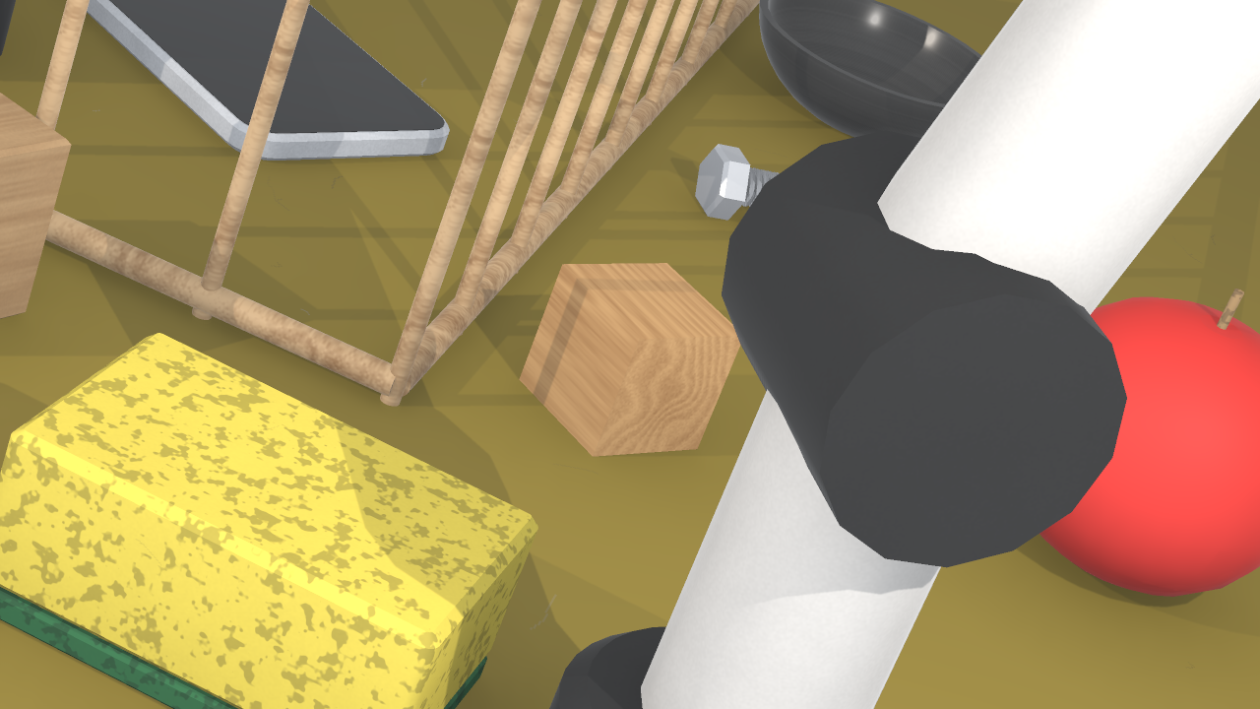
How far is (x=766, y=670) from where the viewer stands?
45.2 cm

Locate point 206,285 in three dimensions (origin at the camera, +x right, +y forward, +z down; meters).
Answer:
(-0.099, 0.612, -0.016)

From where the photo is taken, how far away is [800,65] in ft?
2.787

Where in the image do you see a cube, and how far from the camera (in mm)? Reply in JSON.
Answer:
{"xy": [630, 357], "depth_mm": 611}

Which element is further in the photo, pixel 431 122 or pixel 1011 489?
pixel 431 122

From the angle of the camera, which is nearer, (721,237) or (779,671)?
(779,671)

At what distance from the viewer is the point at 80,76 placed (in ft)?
2.325

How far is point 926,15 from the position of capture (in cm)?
101.8

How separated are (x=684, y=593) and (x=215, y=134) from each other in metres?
0.286

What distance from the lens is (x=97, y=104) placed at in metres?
0.697

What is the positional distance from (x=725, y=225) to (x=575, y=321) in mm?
153

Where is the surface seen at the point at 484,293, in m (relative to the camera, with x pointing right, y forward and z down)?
(-0.036, 0.661, -0.015)

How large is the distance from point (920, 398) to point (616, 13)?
502 millimetres

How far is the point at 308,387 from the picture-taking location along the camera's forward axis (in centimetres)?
60.6

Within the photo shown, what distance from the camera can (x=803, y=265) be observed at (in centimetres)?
43.3

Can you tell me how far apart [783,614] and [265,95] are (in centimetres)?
20.7

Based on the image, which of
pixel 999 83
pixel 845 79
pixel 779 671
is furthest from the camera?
pixel 845 79

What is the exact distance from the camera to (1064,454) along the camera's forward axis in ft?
1.404
